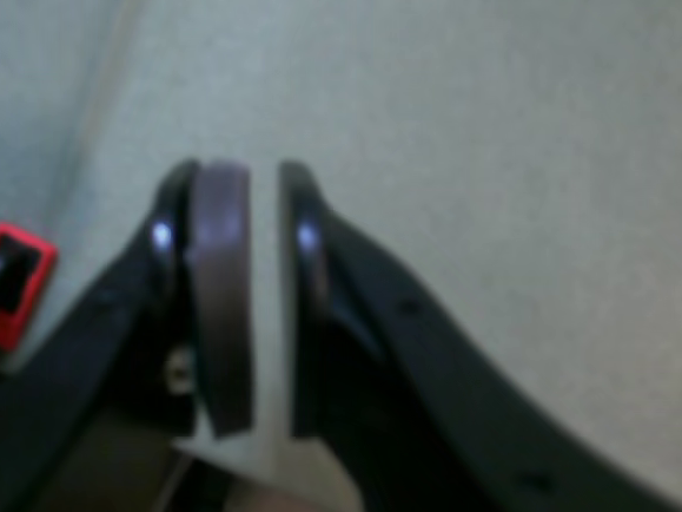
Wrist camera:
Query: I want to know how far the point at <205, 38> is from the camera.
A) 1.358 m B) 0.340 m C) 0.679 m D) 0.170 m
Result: D
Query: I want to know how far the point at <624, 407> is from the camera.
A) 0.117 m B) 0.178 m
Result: B
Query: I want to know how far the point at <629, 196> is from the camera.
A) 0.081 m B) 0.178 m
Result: B
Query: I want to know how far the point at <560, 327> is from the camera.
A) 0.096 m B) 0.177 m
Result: B
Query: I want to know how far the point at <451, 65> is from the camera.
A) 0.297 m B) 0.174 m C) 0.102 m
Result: B
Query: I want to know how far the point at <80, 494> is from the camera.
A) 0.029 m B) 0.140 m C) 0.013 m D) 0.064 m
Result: D
